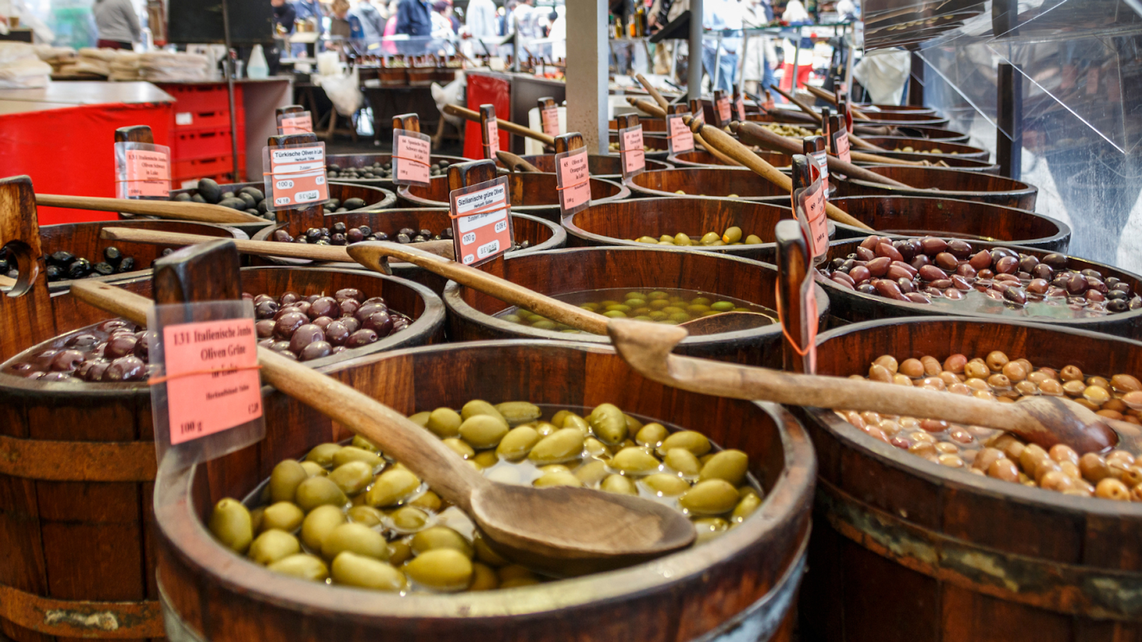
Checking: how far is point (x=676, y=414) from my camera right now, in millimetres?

663

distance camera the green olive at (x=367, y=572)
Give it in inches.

19.6

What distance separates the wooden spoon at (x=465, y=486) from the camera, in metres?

0.539

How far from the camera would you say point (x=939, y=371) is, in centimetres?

73.8

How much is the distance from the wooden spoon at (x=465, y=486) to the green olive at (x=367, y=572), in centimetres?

6.7

